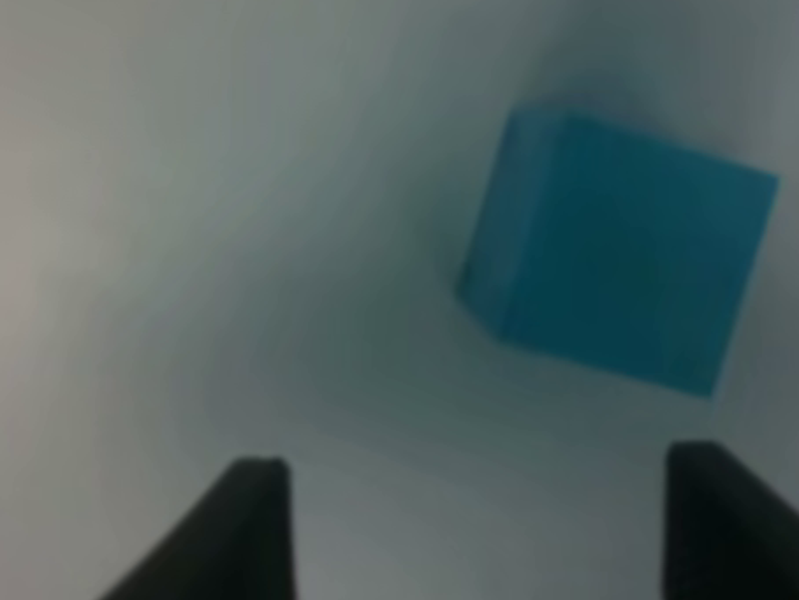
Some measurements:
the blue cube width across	5.3 centimeters
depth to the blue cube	17.6 centimeters
